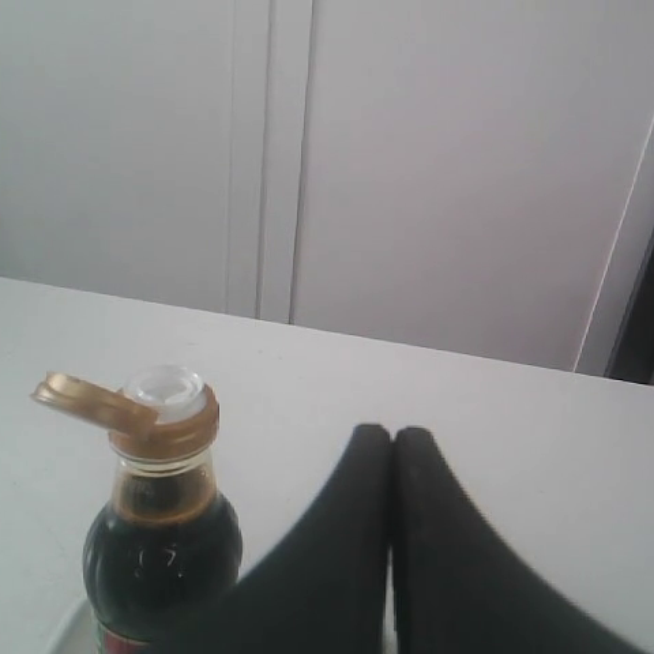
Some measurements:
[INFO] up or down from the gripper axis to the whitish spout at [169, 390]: down
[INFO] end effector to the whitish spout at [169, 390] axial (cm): 13.2
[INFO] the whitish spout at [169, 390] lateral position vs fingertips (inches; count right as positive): -3.3
